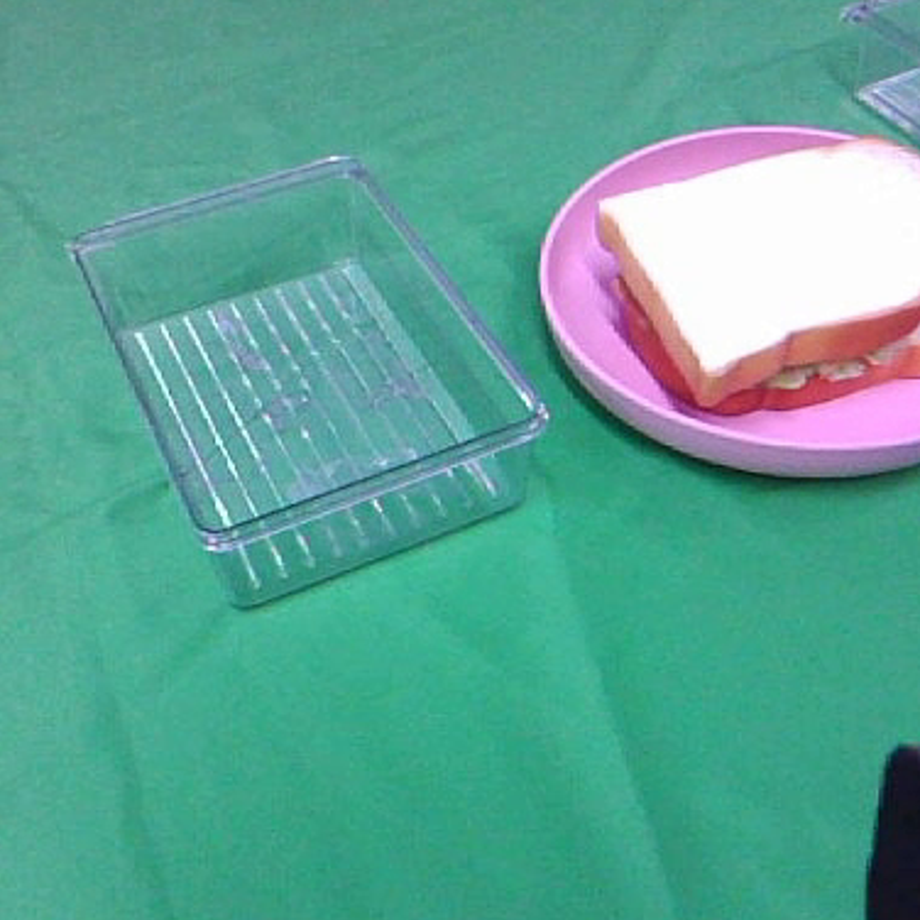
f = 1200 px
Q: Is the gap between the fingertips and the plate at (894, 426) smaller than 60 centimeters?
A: Yes.
